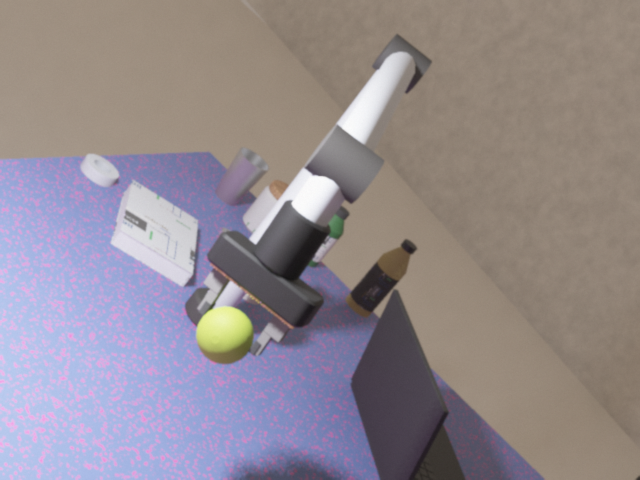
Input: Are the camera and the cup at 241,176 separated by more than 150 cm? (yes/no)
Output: Yes.
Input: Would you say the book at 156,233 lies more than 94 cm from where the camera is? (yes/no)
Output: Yes.
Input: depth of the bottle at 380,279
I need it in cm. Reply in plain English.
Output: The bottle at 380,279 lies at roughly 214 cm from the camera.
